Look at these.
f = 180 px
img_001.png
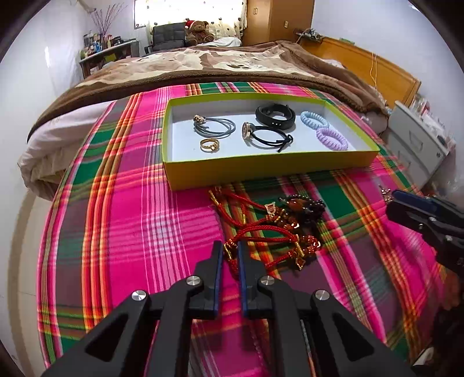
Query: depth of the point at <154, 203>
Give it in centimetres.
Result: 14.9
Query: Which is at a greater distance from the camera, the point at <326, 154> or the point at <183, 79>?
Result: point at <183, 79>
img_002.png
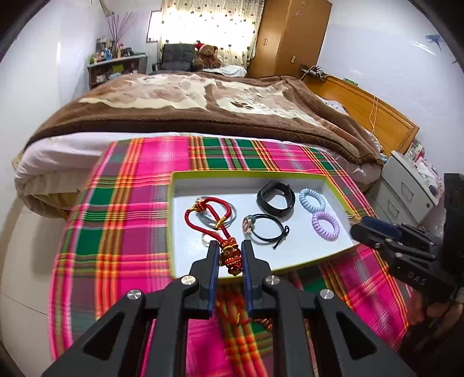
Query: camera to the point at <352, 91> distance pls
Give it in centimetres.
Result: 110.5
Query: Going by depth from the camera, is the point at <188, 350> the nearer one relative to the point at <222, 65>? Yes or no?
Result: yes
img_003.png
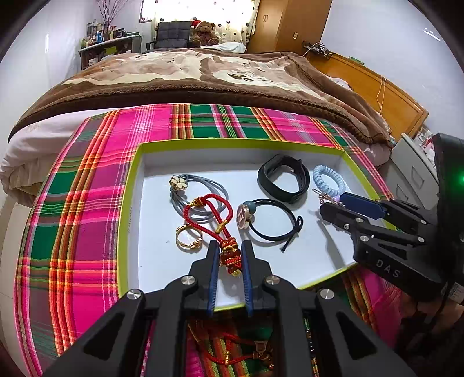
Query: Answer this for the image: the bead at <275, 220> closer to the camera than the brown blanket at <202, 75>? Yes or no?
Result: yes
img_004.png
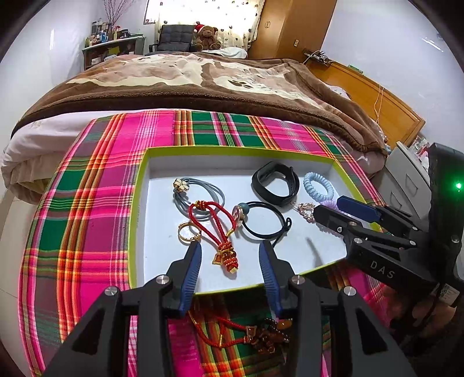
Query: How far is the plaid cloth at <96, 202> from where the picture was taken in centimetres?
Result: 15.5
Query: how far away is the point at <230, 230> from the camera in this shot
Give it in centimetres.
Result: 16.6
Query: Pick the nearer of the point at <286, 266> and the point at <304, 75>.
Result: point at <286, 266>
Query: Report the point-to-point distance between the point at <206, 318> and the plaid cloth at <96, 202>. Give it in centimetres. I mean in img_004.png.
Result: 16.0
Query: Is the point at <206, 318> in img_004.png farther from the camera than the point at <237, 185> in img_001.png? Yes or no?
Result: no
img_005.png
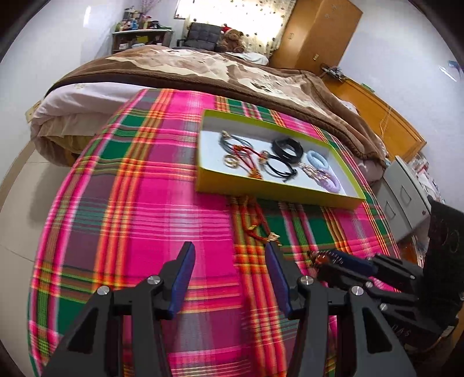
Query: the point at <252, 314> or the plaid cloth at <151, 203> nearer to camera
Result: point at <252, 314>
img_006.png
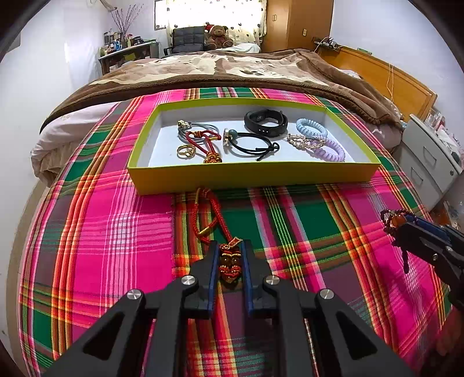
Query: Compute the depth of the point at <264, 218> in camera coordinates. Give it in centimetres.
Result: 14.7
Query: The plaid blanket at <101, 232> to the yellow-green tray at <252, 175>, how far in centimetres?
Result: 14.4
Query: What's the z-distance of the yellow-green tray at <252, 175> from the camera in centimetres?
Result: 15.1
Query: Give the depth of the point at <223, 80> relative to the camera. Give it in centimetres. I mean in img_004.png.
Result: 71.0
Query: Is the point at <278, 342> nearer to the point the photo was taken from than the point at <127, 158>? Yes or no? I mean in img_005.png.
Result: yes
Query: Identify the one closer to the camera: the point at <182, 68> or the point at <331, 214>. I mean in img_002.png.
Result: point at <331, 214>
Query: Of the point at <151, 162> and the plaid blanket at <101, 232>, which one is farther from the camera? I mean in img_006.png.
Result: point at <151, 162>
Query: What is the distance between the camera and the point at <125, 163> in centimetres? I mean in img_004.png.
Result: 19.7
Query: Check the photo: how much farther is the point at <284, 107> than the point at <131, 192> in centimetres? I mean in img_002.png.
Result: 79.6
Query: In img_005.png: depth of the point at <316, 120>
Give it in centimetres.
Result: 56.9
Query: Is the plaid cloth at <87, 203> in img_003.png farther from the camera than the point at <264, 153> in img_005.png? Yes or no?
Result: no
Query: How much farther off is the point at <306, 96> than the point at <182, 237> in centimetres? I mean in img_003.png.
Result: 48.9
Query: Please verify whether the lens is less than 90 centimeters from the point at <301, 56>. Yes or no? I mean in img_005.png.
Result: no
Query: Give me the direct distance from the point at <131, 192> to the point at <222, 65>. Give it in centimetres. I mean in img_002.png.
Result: 249.7
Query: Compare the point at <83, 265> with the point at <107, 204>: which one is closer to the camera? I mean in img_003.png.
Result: point at <83, 265>
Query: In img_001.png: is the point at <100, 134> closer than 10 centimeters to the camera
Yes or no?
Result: no
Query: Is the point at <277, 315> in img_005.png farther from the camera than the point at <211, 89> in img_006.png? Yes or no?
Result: no
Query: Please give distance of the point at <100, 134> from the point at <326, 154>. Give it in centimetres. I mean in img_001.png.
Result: 31.1
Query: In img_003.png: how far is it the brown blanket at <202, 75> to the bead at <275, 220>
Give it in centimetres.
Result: 68.6
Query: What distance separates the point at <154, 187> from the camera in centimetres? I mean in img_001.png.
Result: 15.8
